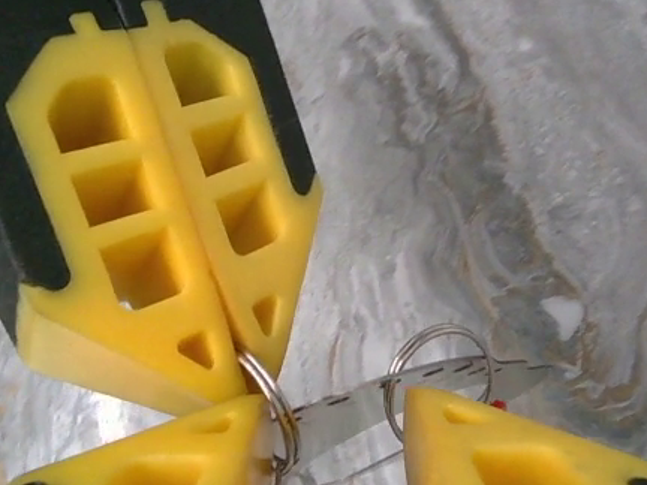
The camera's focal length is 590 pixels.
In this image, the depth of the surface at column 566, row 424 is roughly 25.9 centimetres.
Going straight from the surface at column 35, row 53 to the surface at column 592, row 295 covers 27.2 centimetres.
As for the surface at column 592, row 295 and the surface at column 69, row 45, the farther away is the surface at column 592, row 295.
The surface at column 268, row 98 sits 9.8 centimetres from the camera.
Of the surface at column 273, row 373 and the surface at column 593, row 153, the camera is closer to the surface at column 273, row 373.
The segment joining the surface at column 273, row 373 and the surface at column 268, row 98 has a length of 4.5 centimetres.
